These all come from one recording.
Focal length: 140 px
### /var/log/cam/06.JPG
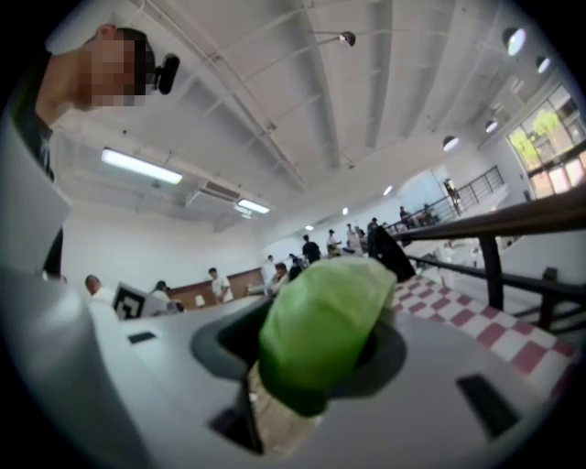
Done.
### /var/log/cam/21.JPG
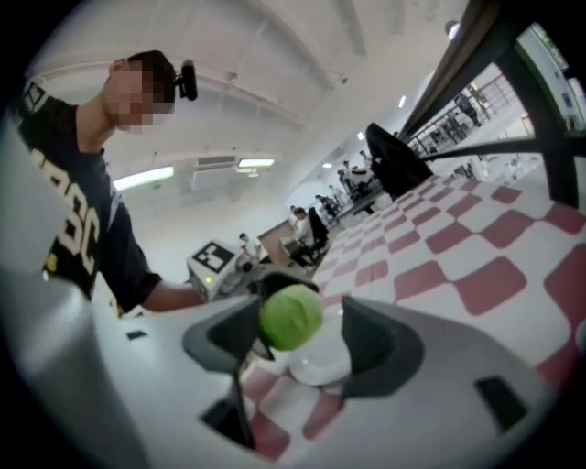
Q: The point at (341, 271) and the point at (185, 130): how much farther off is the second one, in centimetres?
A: 139
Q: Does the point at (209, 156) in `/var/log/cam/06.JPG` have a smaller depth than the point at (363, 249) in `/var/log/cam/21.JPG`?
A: no
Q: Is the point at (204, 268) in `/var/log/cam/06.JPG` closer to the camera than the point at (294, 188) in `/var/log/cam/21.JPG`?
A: yes
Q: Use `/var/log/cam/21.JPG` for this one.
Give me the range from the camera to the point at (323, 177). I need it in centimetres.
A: 508
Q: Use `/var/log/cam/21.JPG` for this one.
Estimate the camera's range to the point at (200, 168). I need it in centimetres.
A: 215
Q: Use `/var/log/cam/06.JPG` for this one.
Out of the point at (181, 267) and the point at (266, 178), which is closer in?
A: point at (181, 267)
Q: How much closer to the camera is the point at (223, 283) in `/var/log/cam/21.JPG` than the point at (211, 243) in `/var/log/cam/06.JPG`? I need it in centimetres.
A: 363
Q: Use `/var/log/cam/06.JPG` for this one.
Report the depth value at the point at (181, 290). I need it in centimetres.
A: 248
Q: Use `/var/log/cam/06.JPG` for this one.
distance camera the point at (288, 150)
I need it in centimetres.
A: 308
